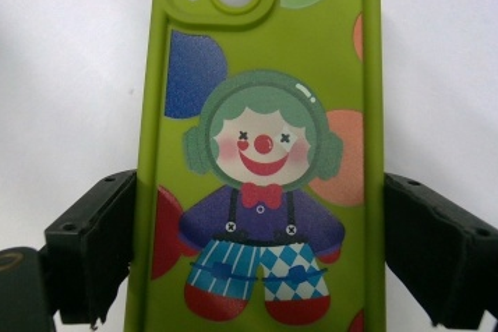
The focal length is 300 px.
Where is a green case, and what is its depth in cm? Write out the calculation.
Position in the image: (260, 236)
Edge pixels: (138, 164), (382, 164)
Size in the image = 382 − 138 = 244 px
Real size ≈ 6.4 cm
Distance from the camera = focal length × real size ÷ size in the image = 300 × 6.4 ÷ 244 = 7.9 cm
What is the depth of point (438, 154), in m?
0.13
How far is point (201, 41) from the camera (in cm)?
8.7
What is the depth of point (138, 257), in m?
0.08
